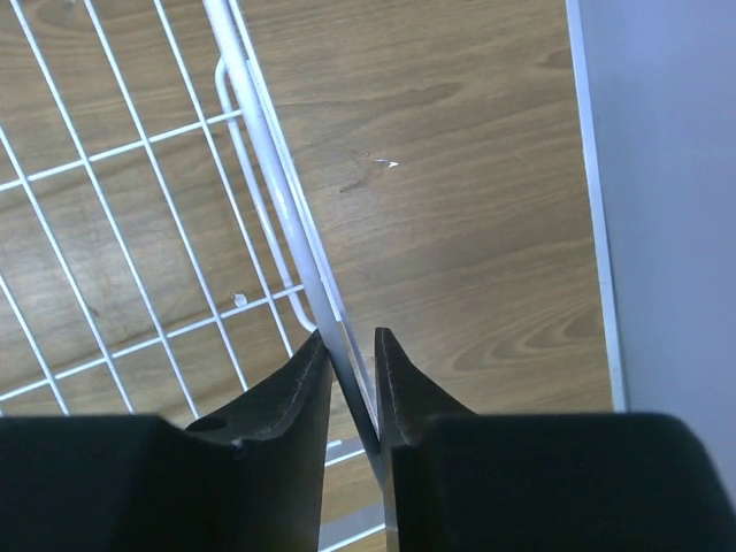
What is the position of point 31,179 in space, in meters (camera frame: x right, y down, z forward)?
(-0.174, -0.050, 0.229)

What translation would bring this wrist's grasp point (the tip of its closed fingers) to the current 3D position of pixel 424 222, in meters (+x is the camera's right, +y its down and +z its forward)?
(0.038, -0.053, 0.121)

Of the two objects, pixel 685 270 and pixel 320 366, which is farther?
pixel 685 270

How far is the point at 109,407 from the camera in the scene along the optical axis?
0.829 feet

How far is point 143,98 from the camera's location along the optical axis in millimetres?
233

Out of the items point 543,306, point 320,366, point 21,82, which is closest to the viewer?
point 320,366

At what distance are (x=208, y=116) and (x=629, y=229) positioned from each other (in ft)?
0.863

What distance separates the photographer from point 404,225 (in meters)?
0.268

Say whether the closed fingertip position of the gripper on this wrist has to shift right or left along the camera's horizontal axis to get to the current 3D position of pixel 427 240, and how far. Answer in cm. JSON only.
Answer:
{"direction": "right", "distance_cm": 4.0}

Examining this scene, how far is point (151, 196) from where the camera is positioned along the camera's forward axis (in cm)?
24.0

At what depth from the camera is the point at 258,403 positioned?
8.6 centimetres

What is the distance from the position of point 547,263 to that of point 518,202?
4.5cm

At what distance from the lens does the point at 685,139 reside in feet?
0.783

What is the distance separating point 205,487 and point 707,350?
299 millimetres

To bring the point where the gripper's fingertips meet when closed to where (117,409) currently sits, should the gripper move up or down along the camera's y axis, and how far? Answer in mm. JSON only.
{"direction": "down", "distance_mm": 55}

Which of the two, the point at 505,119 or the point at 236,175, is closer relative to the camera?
the point at 236,175

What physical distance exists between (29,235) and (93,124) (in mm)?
67

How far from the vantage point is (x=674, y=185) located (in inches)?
9.93

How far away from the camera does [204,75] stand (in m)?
0.237

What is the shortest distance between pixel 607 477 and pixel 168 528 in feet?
0.116

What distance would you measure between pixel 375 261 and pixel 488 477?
9.37 inches

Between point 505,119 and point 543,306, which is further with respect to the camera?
point 543,306

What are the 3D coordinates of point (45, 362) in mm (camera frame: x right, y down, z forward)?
(-177, 46, 243)

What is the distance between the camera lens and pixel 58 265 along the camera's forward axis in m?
0.237

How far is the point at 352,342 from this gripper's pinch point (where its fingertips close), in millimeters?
114

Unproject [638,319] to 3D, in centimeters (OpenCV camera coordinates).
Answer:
(17.9, 2.7, 30.0)

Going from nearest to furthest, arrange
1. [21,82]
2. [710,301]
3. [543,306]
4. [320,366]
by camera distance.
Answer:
1. [320,366]
2. [21,82]
3. [710,301]
4. [543,306]
